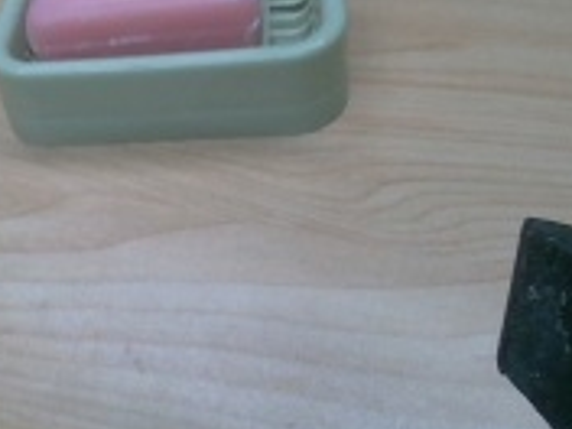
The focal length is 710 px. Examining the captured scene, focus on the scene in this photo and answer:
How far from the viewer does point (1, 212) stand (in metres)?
0.226

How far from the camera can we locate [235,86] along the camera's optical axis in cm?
22.7

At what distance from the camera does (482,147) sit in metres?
0.238

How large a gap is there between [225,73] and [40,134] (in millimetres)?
71

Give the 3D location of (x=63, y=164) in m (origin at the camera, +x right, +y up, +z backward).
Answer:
(-0.078, 0.018, -0.239)

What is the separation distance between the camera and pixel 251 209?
0.225 metres

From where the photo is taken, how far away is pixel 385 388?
0.614ft

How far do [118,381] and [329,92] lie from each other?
11.5 cm

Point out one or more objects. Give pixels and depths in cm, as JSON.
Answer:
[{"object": "pale green soap dish", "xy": [167, 99], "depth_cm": 23.0}]

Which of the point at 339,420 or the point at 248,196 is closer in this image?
the point at 339,420

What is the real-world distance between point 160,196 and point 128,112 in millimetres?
31

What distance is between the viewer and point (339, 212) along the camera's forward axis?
22.3cm

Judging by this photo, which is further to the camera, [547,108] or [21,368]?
[547,108]

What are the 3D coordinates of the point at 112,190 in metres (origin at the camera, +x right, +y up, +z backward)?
(-0.058, 0.008, -0.231)

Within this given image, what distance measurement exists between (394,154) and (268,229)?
1.96 inches

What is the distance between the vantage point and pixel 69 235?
0.219 meters

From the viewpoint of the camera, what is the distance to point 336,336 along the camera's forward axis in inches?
7.75

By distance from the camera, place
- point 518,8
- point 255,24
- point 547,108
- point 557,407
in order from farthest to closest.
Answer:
1. point 518,8
2. point 547,108
3. point 255,24
4. point 557,407
